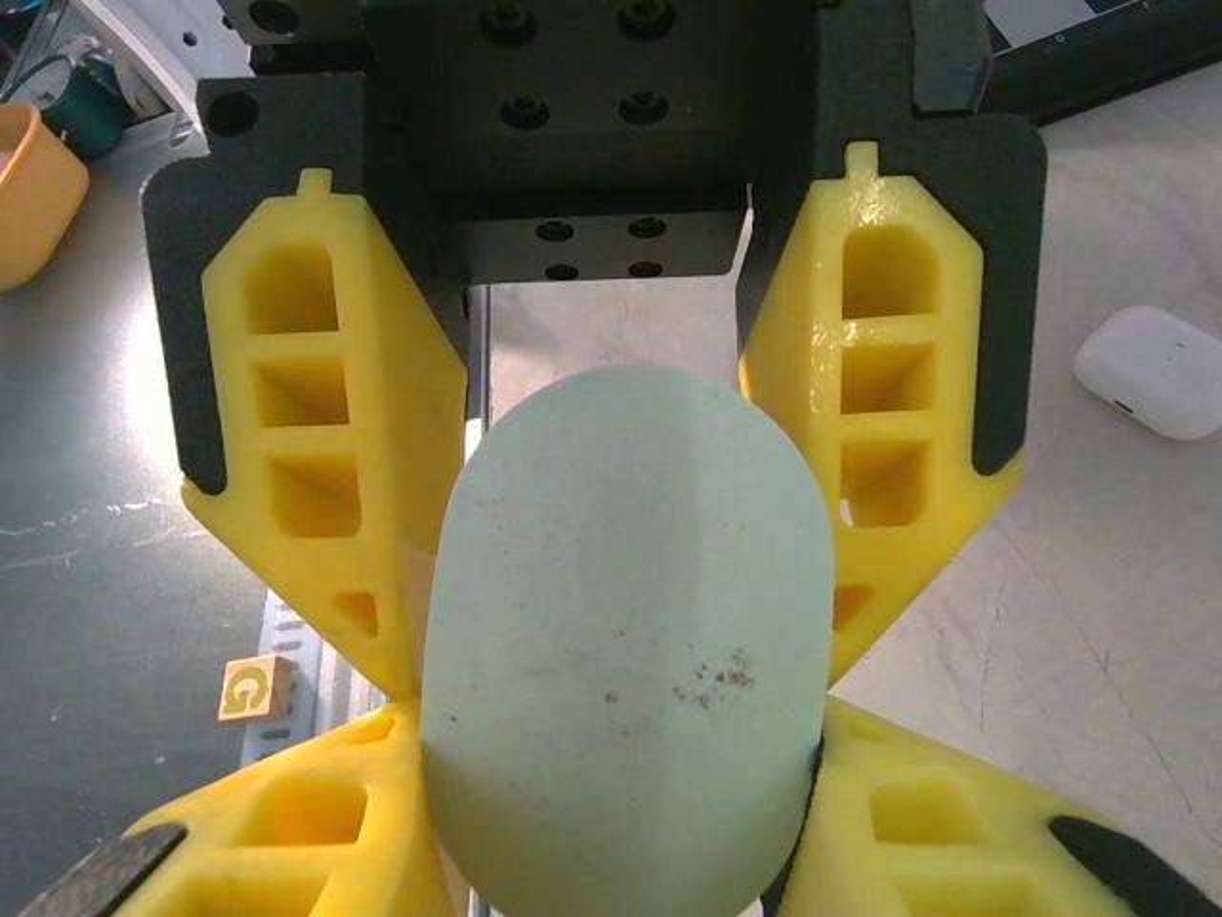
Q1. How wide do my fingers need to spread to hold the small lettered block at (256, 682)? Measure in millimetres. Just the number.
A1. 34

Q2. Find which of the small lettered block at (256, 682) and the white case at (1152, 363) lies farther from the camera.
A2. small lettered block

